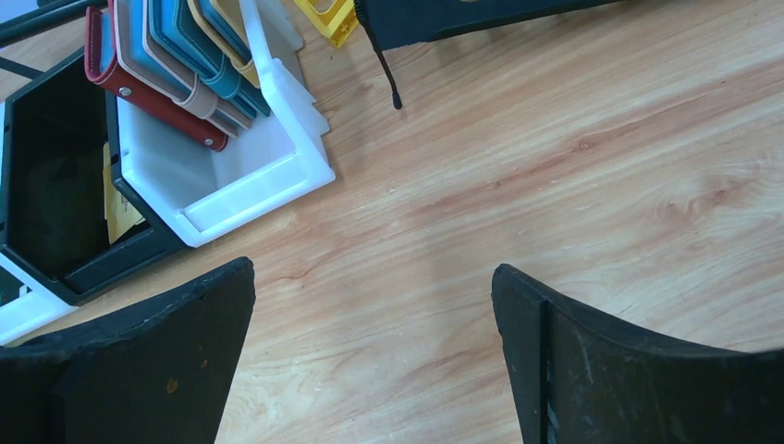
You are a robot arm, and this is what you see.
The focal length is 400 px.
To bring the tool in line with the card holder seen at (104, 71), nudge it left.
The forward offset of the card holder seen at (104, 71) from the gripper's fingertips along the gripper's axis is 14.3 cm.
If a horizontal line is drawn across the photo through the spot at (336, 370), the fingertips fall above it.
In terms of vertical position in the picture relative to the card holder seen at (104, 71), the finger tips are further down.
